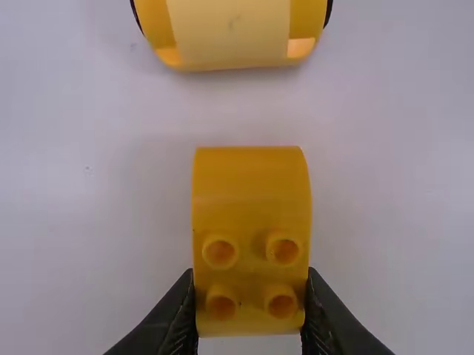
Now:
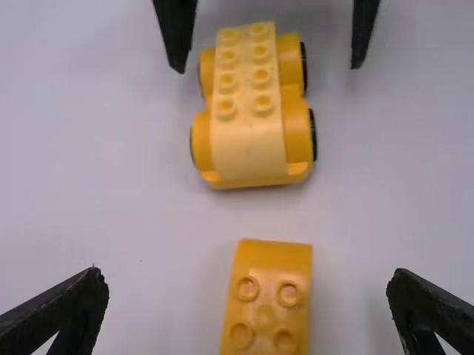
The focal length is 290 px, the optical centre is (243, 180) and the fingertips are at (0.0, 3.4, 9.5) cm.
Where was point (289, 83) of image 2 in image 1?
out of view
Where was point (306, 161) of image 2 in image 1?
[313, 36]
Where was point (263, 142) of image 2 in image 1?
[257, 9]
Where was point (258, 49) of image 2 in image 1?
out of view
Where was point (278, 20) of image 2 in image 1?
out of view
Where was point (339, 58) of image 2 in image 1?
out of view
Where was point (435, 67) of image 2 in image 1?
out of view
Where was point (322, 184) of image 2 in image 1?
[324, 62]
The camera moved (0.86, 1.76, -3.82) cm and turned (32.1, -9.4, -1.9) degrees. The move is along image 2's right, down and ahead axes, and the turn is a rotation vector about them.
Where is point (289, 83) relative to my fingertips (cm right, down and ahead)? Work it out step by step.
Match in image 1: out of view, so can't triangulate
Estimated depth ≈ 14.9 cm
Right of the camera = (x − centre x) × depth ÷ focal length = (289 − 243) × 14.9 ÷ 290 = 2.4 cm
Down from the camera = (y − centre y) × depth ÷ focal length = (83 − 180) × 14.9 ÷ 290 = -5.0 cm
From the fingertips = (right, down, depth) − fingertips = (2.4, -5.0, 14.9) − (0.0, 3.4, 9.5) = (2.4, -8.4, 5.4) cm
Between the fingers? no
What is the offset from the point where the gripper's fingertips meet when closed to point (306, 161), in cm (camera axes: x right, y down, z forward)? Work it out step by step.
Match in image 1: (313, 36)
Lens distortion: small
Corrected for the turn = (313, 36) rotated by (-32.1, 9.4, 1.9) degrees = (359, 210)
Shift in x = 359 − 306 = 53 px
Pixels from centre = 359 − 243 = 116 px
Depth = (focal length × move right − pixels from centre × move ahead) ÷ shift = (290 × 0.86 − 116 × (-3.82)) ÷ 53 = (249.4 − (-443.12)) ÷ 53 = 692.52 ÷ 53 = 13.1 cm
Right of the camera = (x − centre x) × depth ÷ focal length = (306 − 243) × 13.1 ÷ 290 = 2.8 cm
Down from the camera = (y − centre y) × depth ÷ focal length = (161 − 180) × 13.1 ÷ 290 = -0.9 cm
From the fingertips = (right, down, depth) − fingertips = (2.8, -0.9, 13.1) − (0.0, 3.4, 9.5) = (2.8, -4.3, 3.6) cm
Between the fingers? no
